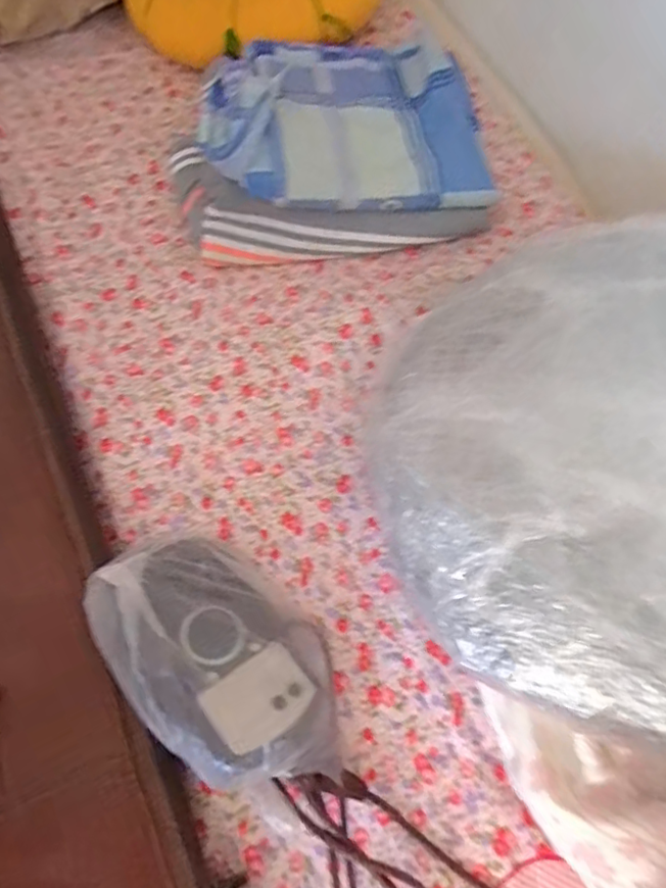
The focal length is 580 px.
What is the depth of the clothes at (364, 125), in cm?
64.9
